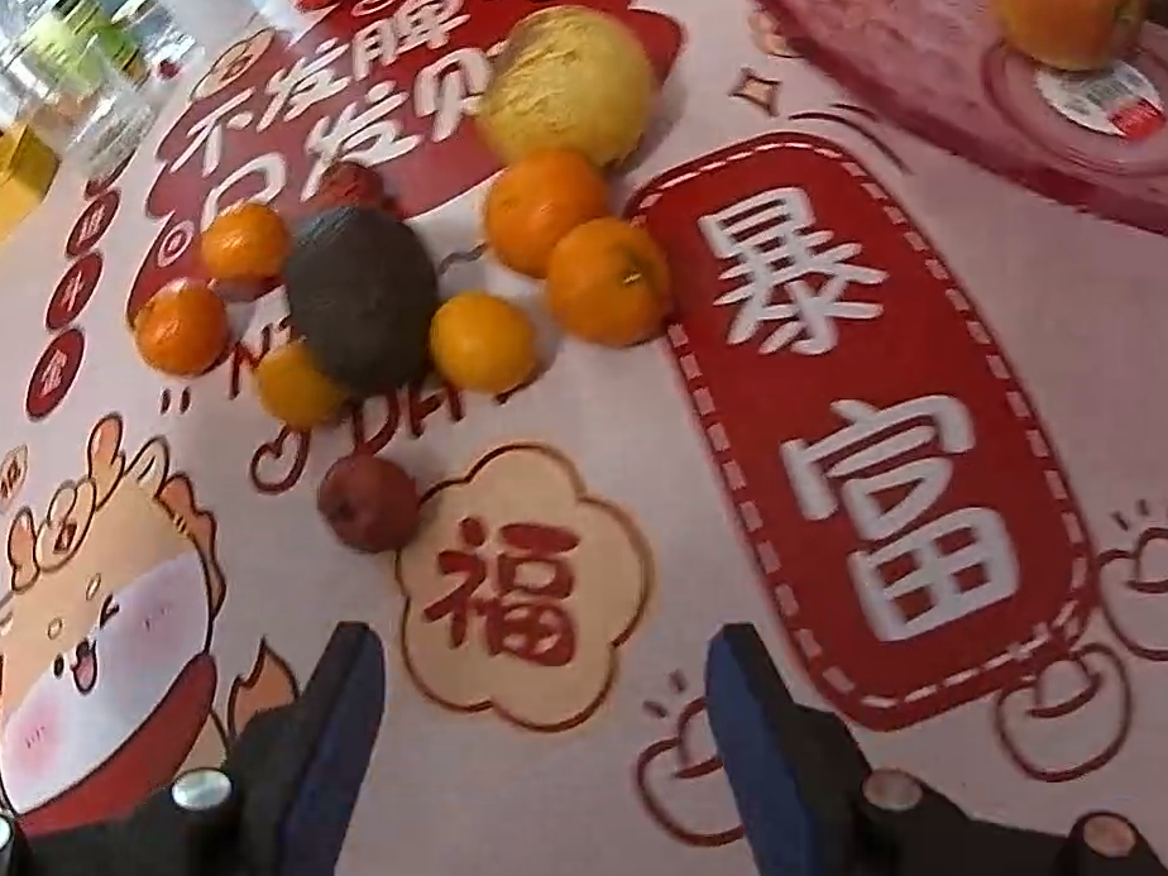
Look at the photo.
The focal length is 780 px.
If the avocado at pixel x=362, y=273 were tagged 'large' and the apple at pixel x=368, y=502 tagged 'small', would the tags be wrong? no
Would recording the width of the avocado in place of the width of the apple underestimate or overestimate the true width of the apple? overestimate
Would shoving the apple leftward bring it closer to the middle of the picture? no
